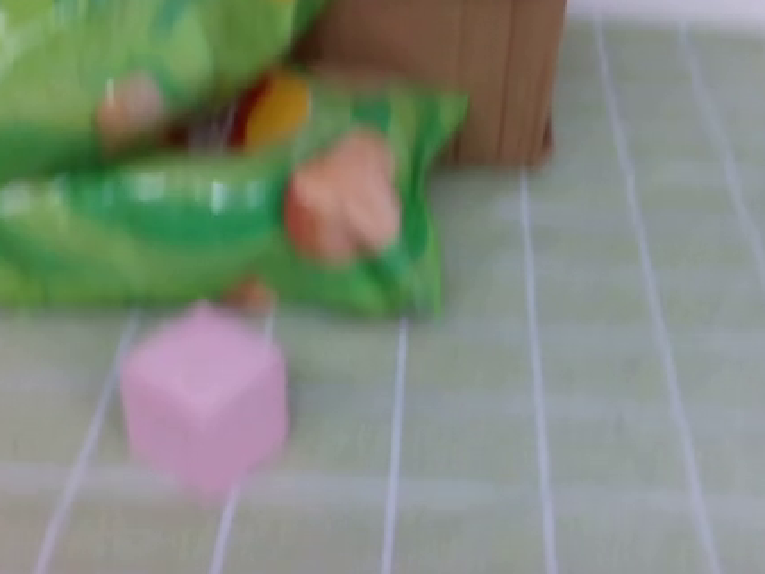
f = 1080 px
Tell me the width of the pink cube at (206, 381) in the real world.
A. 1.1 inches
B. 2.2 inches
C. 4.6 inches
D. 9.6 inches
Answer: B
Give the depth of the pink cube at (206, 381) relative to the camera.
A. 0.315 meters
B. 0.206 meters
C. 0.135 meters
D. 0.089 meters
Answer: A
